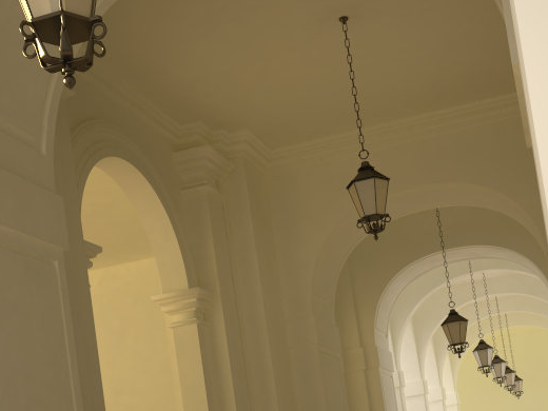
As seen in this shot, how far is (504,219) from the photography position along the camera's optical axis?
1796cm

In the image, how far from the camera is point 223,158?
13.5 meters

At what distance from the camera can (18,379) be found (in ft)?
20.8

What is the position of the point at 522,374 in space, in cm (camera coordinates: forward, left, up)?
(3824, -1055, -701)

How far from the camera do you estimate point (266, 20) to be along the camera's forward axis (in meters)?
10.9

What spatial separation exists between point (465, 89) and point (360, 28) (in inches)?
104

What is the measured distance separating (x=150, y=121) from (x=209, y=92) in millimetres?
861

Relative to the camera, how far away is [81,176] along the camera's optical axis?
10.3m

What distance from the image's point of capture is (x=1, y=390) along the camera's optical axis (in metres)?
6.12

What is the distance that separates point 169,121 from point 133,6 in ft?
9.40

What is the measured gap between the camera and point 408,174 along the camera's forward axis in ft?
46.2

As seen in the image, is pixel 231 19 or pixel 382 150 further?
pixel 382 150

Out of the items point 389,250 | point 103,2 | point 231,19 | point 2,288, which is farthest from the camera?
point 389,250

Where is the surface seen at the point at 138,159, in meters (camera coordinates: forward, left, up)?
(11.91, 1.65, 0.52)

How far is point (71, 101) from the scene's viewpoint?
10690 mm

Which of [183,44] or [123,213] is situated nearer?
[183,44]

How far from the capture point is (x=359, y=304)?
60.6 feet

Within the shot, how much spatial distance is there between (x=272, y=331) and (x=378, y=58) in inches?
159

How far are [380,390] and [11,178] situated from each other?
1228 cm

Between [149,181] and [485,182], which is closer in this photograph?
[149,181]

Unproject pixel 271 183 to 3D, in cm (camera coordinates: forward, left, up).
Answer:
(1475, 3, 31)

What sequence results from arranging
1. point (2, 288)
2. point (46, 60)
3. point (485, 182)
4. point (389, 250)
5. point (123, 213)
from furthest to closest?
point (389, 250)
point (123, 213)
point (485, 182)
point (2, 288)
point (46, 60)

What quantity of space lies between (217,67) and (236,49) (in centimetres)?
49
